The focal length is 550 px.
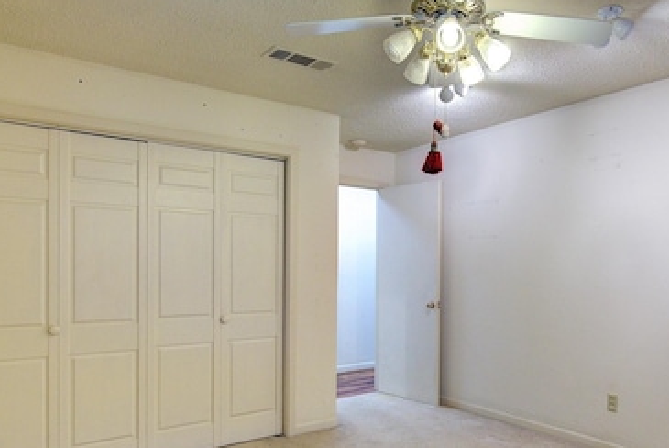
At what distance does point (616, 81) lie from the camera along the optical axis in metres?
3.37

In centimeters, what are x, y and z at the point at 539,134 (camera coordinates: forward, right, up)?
(411, 158, 68)

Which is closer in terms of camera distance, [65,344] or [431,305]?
[65,344]

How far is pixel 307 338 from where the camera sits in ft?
13.6

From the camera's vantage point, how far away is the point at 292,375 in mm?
4066

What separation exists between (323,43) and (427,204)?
2.26 meters

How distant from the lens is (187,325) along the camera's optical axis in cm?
380

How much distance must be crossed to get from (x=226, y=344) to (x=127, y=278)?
30.6 inches

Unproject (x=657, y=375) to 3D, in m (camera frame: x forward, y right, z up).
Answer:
(3.16, 2.03, -0.95)

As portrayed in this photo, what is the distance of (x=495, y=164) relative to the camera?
450 cm

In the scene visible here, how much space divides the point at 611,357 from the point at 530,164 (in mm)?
1579

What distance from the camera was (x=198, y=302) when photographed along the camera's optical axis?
12.6 ft

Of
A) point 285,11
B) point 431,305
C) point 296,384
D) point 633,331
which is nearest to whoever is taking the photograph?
point 285,11

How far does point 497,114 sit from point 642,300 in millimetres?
1762

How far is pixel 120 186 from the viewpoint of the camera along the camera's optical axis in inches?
144

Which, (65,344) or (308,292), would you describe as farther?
(308,292)

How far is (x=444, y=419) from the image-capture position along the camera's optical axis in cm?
432

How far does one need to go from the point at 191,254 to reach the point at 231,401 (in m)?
1.06

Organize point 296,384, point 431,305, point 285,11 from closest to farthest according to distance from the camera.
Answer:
point 285,11 < point 296,384 < point 431,305

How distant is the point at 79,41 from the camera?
127 inches

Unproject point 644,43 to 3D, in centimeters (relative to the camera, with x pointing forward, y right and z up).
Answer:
(280, 164, 96)

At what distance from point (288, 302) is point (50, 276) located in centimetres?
148
